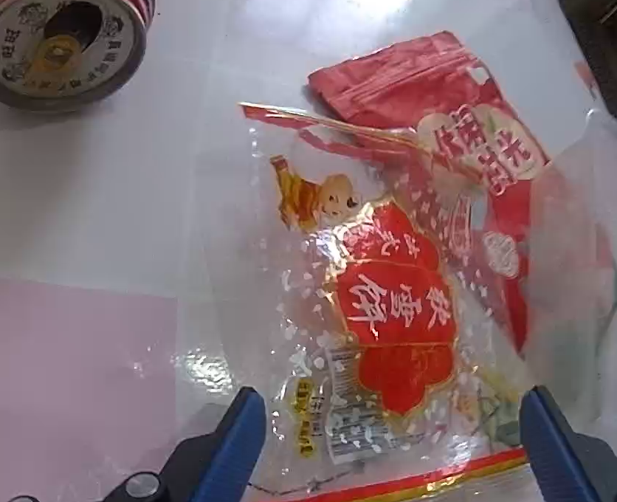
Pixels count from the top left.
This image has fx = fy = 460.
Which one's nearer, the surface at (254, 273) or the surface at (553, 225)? surface at (254, 273)
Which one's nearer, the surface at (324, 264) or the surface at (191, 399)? surface at (191, 399)
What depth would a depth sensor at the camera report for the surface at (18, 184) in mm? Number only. 132
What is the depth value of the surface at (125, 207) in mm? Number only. 146
